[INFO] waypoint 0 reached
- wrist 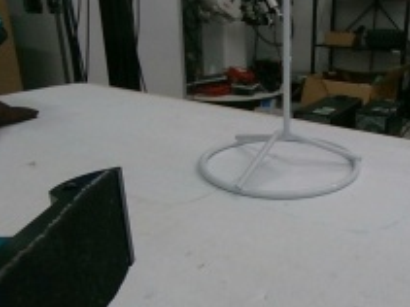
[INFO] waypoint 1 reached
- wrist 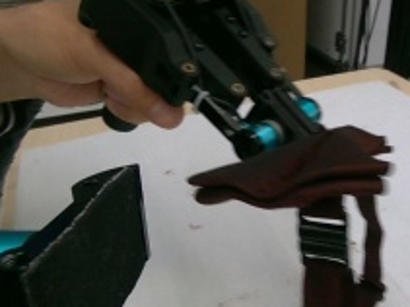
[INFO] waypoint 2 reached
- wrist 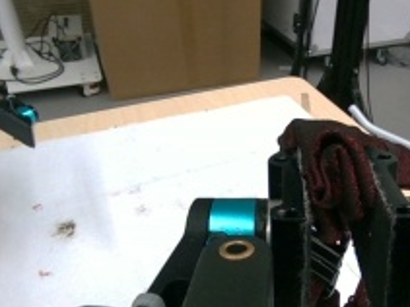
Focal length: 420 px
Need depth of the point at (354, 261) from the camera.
0.38 m

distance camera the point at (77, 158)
0.55 m

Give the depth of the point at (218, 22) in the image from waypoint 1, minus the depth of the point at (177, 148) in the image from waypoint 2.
-0.35 m

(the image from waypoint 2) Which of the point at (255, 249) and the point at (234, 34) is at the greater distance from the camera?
The point at (234, 34)

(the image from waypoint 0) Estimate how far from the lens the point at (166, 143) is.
0.43 m

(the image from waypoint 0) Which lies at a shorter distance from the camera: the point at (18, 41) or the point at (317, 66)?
The point at (18, 41)

